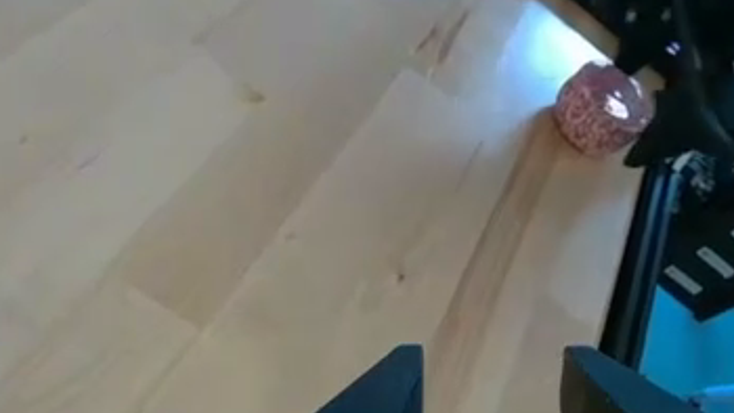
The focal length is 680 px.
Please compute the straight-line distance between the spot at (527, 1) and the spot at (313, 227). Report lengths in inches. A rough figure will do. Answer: Roughly 12 inches
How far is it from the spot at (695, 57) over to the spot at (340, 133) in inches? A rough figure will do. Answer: Roughly 8 inches
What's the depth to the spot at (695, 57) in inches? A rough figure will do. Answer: Roughly 14 inches
